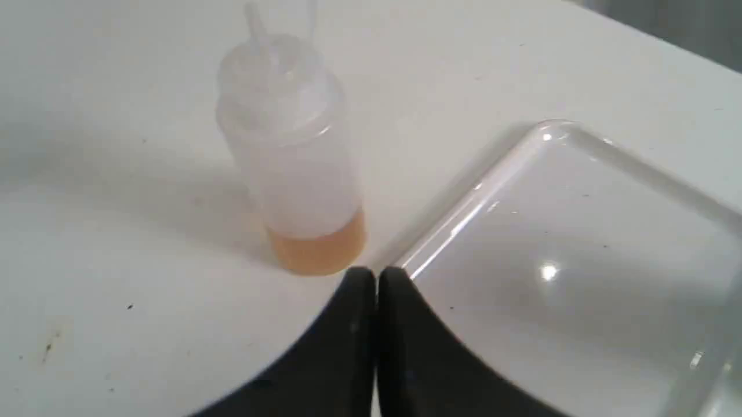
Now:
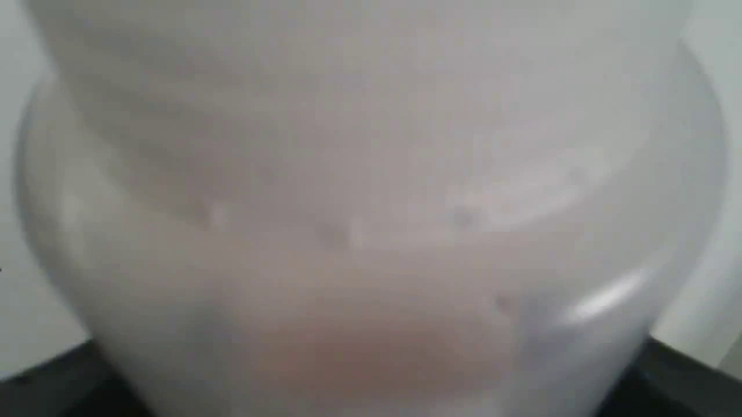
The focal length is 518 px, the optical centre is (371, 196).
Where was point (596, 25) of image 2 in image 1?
[441, 34]
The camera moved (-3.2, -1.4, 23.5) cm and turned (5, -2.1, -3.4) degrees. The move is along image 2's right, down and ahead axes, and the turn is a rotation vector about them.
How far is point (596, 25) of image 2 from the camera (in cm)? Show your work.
In image 1: (441, 34)
Lens distortion: small
With the camera's turn undone = (441, 34) rotated by (-5, 2.1, 3.4) degrees = (467, 86)
Shift in x = 467 - 596 = -129 px
Pixels from centre = 467 - 371 = 96 px
Depth = (focal length · move right - pixels from centre · move ahead) / shift = (518 · (-3.2) - 96 · 23.5) / (-129) = (-1657.6 - 2256) / (-129) = -3913.6 / (-129) = 30.3 cm
